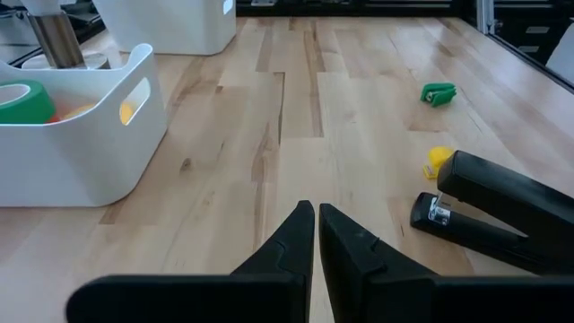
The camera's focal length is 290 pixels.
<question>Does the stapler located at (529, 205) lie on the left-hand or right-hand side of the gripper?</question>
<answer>right</answer>
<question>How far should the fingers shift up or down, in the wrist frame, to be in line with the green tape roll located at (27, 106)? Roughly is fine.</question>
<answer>2 cm up</answer>
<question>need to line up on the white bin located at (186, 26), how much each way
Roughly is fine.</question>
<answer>16 cm to the left; 10 cm up</answer>
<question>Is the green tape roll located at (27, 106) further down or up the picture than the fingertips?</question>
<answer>up</answer>
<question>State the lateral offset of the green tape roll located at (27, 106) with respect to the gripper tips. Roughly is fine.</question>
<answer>24 cm to the left</answer>
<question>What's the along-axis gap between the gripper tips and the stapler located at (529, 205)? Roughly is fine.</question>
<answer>~5 cm</answer>
